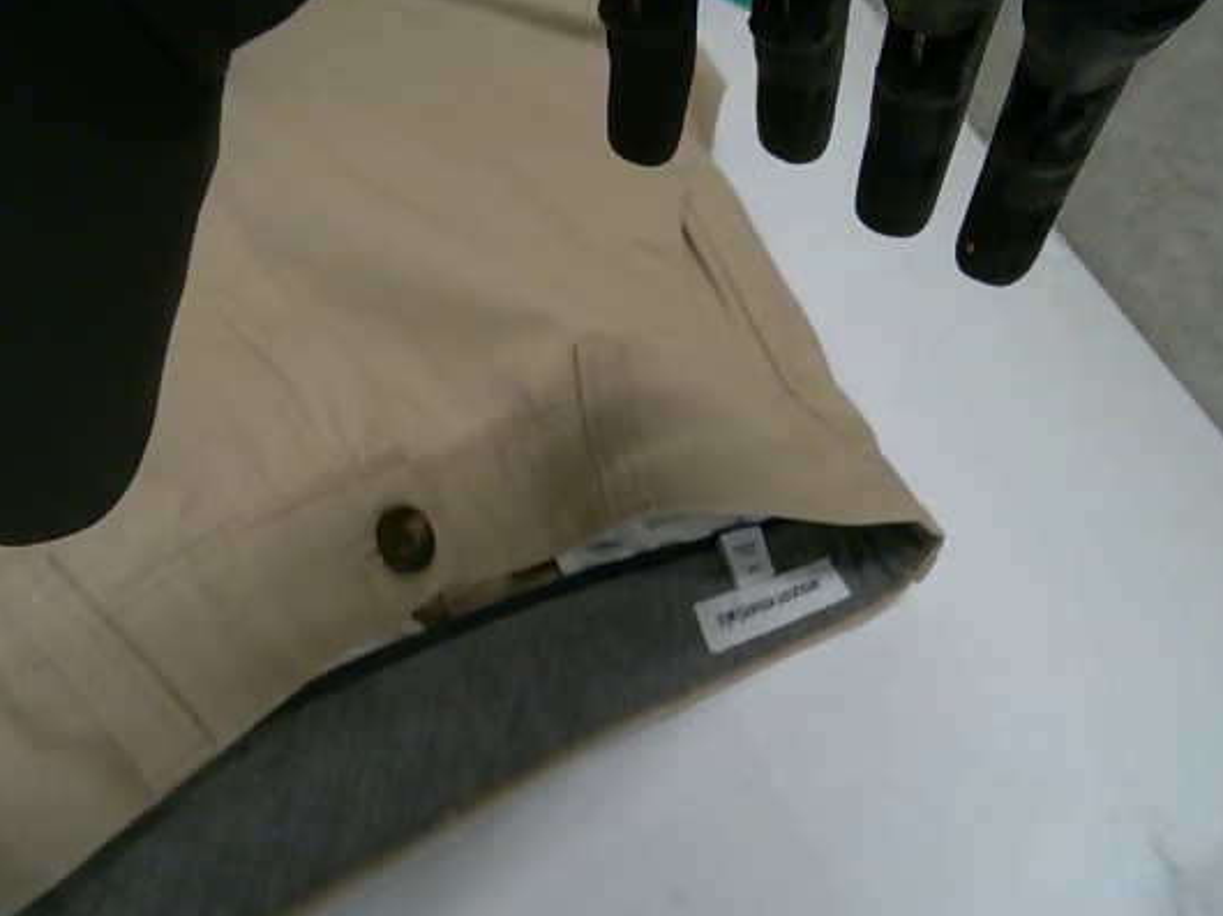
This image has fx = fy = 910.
**The button at 404,538 width (cm)?**
Around 1.6 centimetres

**What's the length of the vector from the white label at 774,603 to the button at 404,538 (cm)?**
Around 13.6 centimetres

**From this vantage point, how far off is the button at 404,538 (cm)?**
Around 23.9 centimetres

